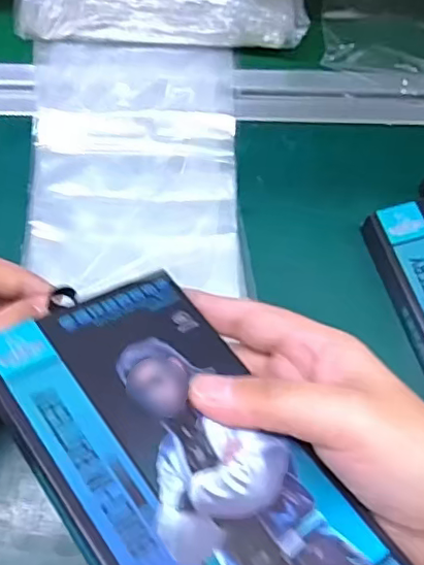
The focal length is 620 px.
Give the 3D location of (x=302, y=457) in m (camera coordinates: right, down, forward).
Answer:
(0.035, 0.068, 0.237)

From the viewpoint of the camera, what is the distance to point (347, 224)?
0.376m

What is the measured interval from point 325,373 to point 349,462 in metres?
0.039

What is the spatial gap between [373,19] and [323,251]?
0.591ft

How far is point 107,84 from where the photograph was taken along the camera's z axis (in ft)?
1.273

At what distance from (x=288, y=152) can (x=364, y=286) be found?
0.314 ft

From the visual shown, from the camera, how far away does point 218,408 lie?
0.233 metres

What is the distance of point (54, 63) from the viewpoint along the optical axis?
1.288ft

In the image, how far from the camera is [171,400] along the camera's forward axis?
0.777 feet

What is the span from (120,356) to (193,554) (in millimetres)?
82

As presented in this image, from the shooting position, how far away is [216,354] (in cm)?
26.0

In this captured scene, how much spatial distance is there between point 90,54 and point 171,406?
0.261 meters

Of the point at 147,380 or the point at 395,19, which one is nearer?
the point at 147,380

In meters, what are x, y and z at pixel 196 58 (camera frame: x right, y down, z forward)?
(-0.011, -0.143, 0.408)

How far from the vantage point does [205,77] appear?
0.399 meters

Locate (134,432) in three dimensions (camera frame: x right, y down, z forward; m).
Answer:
(-0.029, 0.056, 0.224)

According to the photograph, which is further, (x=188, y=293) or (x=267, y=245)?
(x=267, y=245)

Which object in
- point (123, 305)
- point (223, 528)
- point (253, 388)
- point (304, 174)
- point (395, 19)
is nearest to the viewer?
point (223, 528)

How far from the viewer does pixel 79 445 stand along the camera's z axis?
0.703ft

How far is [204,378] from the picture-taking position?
0.237m

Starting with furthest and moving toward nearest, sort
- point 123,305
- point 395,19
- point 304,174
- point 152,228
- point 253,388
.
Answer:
point 395,19, point 304,174, point 152,228, point 123,305, point 253,388

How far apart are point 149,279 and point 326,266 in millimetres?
127

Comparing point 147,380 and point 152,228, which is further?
point 152,228
